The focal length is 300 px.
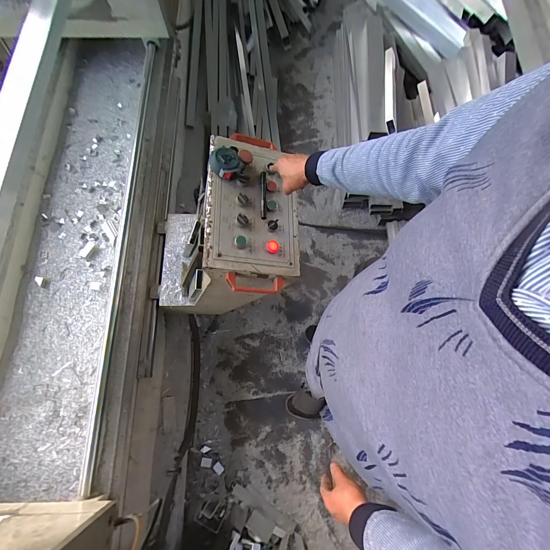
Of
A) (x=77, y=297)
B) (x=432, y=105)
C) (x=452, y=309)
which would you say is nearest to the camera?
(x=452, y=309)

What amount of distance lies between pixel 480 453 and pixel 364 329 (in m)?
0.15

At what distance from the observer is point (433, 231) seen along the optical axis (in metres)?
0.25

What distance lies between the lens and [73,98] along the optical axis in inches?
60.83

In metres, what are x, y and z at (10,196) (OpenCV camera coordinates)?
(-0.999, -0.297, 1.130)

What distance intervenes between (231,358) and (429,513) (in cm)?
123.9

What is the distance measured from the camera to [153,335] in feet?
3.50

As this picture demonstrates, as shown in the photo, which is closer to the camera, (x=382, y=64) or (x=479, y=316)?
(x=479, y=316)

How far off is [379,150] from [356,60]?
0.80 meters

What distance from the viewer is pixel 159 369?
1.17 metres

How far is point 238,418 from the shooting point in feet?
4.24

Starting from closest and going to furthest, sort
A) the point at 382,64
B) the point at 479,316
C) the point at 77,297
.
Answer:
the point at 479,316, the point at 77,297, the point at 382,64

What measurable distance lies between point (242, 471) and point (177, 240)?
0.96 meters

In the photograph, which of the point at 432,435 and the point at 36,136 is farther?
the point at 36,136

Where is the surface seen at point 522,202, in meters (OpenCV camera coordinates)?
(0.154, -0.045, 0.188)

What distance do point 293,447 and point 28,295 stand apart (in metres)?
1.18

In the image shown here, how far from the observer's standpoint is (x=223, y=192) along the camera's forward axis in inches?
29.13

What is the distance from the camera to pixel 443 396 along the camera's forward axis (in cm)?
19.9

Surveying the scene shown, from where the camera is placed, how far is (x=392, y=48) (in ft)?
4.00

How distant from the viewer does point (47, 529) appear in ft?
1.99

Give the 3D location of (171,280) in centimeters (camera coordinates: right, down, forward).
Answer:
(-36.8, 1.8, 106.6)

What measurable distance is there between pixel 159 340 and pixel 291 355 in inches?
22.72
